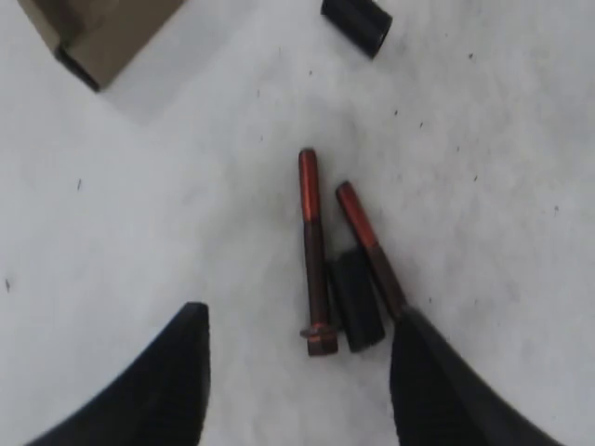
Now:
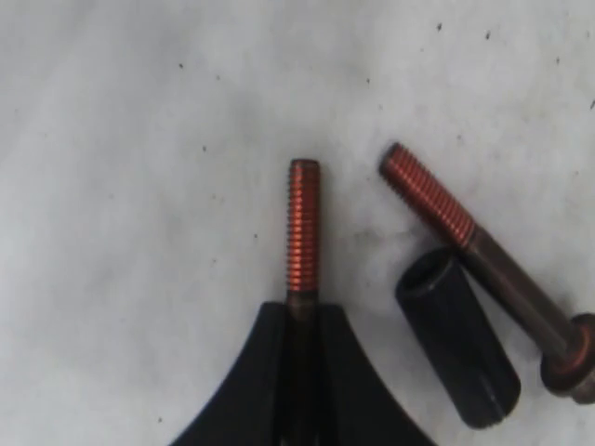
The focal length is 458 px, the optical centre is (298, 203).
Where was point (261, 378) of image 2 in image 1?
on the gripper
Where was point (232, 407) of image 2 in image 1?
on the gripper
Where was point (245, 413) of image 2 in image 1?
on the gripper
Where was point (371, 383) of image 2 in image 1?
on the gripper
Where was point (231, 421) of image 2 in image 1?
on the gripper
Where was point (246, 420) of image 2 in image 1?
on the gripper
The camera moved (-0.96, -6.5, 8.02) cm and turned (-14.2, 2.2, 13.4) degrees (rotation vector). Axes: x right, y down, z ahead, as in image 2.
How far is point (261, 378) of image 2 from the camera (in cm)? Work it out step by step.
Same point in image 1: it moves with the camera, so can't triangulate
Depth ≈ 8.5 cm
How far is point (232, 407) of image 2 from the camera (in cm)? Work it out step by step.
Same point in image 1: it moves with the camera, so can't triangulate
Depth ≈ 7.8 cm
